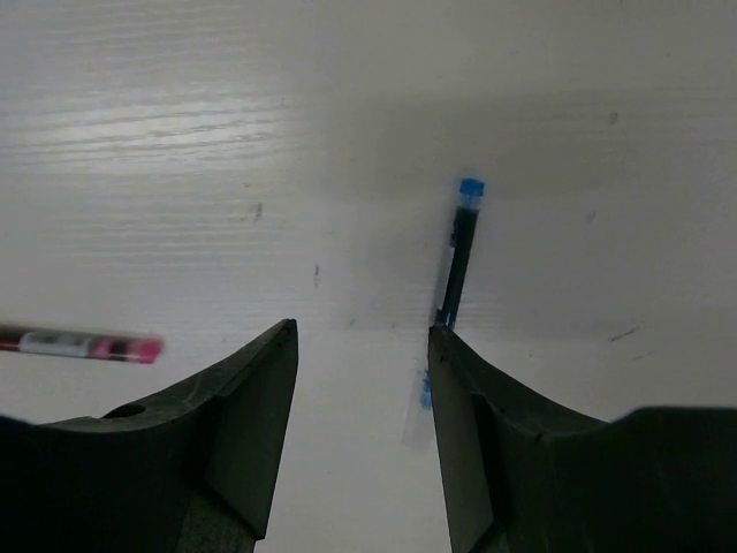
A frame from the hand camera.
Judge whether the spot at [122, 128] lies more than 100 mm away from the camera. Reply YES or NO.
YES
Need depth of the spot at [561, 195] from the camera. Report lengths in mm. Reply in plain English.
Relative to the camera, the spot at [561, 195] sits at a depth of 187 mm.
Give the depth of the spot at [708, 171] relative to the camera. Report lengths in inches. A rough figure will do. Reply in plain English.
Measured from the camera, the spot at [708, 171] is 7 in away.
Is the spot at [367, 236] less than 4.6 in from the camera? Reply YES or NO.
NO
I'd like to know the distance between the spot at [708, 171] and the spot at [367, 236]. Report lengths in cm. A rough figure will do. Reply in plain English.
Measured point to point, the spot at [708, 171] and the spot at [367, 236] are 14 cm apart.
